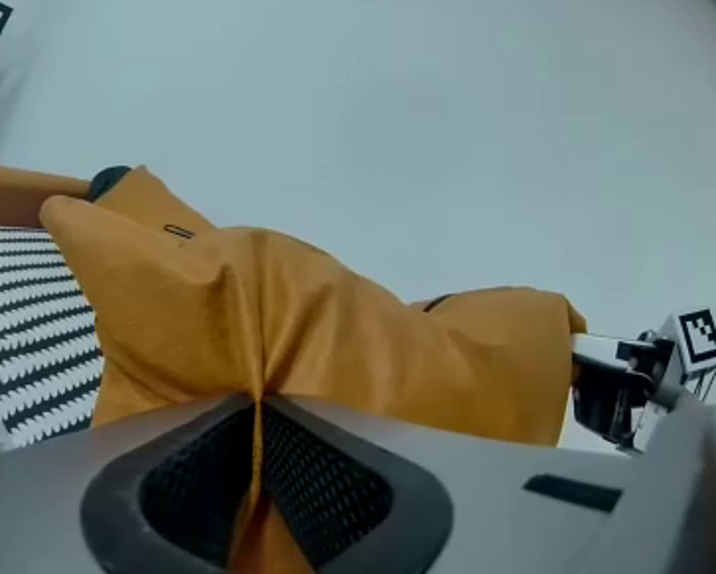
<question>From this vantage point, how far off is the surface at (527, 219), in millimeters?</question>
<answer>834mm.</answer>
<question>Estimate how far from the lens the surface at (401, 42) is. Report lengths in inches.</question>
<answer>29.9in.</answer>
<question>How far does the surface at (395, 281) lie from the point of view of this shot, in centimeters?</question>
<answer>87.9cm.</answer>
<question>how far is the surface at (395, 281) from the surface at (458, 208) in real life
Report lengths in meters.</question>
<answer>0.267m.</answer>
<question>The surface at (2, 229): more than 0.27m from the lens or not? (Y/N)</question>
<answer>Y.</answer>
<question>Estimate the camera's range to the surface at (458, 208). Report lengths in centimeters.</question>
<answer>83.9cm.</answer>
